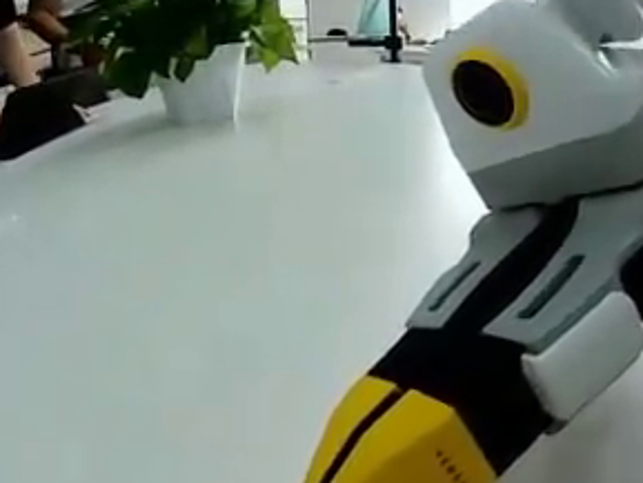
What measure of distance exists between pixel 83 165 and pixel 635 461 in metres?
0.658

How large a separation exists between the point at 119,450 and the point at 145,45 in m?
0.646

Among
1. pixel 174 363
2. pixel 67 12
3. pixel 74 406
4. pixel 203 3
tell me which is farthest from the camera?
pixel 67 12

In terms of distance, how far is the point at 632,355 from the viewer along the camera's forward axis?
9.4 centimetres

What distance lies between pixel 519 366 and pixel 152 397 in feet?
0.531

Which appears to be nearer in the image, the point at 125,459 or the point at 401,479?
the point at 401,479

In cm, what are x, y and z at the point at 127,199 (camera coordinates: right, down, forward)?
(-18.7, -4.8, 43.4)

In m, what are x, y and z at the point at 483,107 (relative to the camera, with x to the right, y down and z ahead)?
(0.050, -0.044, 0.139)

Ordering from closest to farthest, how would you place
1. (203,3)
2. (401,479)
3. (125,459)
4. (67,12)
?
(401,479), (125,459), (203,3), (67,12)

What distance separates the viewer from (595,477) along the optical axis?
0.149 m

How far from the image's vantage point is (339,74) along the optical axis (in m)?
1.305

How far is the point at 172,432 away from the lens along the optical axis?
176 millimetres

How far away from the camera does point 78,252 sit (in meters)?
0.337

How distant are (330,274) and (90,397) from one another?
0.515 feet

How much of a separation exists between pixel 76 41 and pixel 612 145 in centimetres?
73.8

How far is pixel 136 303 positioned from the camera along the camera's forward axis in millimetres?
266

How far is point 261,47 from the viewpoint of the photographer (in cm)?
68.6

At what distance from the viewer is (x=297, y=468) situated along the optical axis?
16.0 centimetres

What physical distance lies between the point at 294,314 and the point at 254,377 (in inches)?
2.03

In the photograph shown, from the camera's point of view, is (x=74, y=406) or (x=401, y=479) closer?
(x=401, y=479)

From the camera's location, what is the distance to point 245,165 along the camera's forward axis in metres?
0.503

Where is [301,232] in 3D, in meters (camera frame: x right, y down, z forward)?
(-0.014, -0.007, 0.343)
